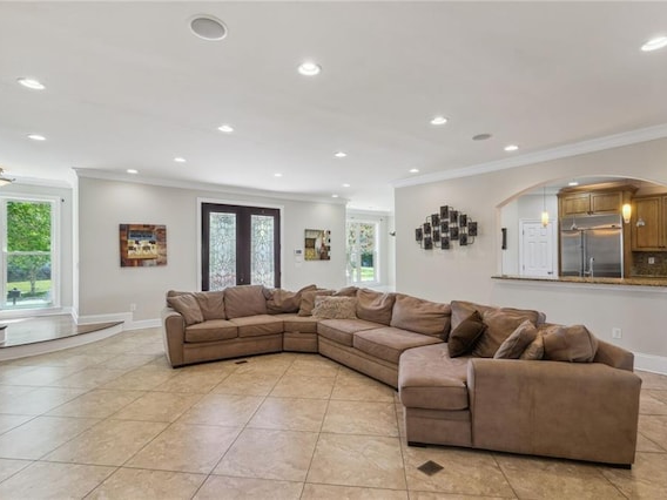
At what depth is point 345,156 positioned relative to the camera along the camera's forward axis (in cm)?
490

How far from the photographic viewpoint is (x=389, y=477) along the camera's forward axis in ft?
6.90

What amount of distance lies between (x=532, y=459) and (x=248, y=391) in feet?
8.06

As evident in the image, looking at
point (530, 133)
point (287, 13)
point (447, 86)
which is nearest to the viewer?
point (287, 13)

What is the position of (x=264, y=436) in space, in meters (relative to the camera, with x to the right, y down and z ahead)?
(-0.52, 1.41, 2.58)

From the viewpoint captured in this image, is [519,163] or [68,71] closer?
[68,71]

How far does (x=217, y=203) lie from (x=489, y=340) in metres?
5.82

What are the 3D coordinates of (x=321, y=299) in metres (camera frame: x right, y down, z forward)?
(-0.19, 0.74, 5.02)

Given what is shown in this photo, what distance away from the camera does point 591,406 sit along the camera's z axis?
219 cm

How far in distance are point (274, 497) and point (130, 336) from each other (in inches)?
188

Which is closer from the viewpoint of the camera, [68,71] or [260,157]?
[68,71]

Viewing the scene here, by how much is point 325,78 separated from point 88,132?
297cm

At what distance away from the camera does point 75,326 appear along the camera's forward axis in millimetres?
5589

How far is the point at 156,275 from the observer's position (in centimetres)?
639

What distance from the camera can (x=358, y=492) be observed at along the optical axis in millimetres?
1963

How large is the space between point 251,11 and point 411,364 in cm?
269

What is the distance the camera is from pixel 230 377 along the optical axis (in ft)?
12.5

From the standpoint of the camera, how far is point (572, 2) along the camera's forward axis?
188 cm

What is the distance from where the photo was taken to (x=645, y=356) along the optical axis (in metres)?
3.98

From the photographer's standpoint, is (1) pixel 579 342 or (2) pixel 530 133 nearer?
(1) pixel 579 342

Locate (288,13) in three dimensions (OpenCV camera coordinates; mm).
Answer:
(-257, -1337, 1925)

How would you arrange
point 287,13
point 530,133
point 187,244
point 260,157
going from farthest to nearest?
point 187,244, point 260,157, point 530,133, point 287,13

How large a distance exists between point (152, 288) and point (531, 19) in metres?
6.62
